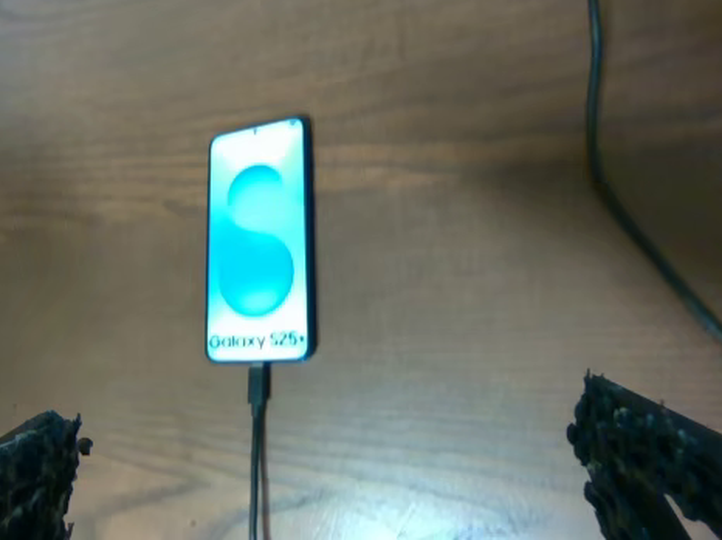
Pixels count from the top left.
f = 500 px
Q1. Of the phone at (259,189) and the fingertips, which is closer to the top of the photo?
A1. The phone at (259,189)

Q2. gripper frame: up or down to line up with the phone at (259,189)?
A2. down

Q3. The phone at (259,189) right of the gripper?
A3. Nope

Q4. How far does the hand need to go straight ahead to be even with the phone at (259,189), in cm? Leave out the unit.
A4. 25.0

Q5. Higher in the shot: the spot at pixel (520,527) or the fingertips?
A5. The fingertips

